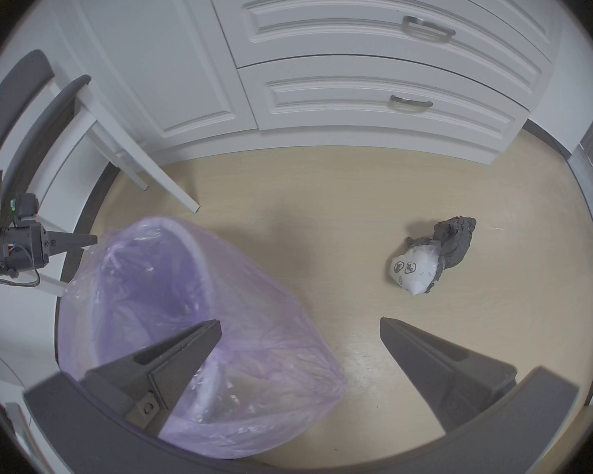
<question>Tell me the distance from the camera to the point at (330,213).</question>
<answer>40.5 cm.</answer>
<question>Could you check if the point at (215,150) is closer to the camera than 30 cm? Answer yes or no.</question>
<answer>No.</answer>
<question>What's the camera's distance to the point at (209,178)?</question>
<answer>52.2 cm.</answer>
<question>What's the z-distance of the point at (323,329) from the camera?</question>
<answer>30.9 cm.</answer>
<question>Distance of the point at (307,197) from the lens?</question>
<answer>43.1 cm.</answer>
